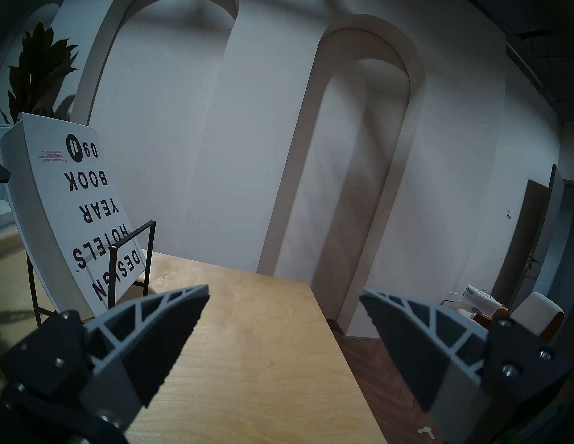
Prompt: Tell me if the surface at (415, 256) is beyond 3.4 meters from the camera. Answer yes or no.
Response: No

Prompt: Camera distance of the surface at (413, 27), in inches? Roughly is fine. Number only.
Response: 51

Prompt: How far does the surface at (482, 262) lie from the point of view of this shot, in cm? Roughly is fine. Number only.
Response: 207

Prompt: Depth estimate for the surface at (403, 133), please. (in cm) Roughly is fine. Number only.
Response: 157

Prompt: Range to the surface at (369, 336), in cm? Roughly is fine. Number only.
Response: 173

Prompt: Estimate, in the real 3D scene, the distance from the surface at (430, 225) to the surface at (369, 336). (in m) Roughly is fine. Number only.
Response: 0.98

